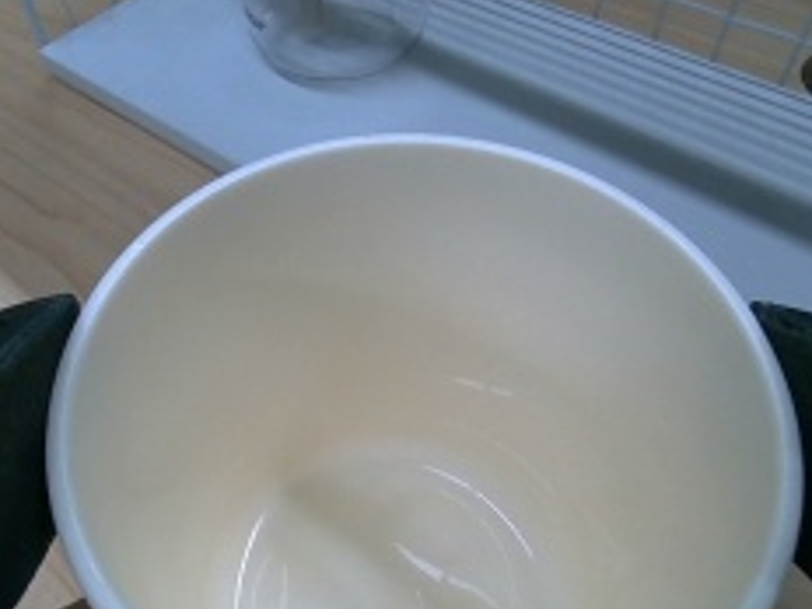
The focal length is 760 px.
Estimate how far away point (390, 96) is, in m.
0.287
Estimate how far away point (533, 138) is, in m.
0.267
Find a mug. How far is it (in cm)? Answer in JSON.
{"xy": [425, 446], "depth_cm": 14.9}
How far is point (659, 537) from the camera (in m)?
0.099
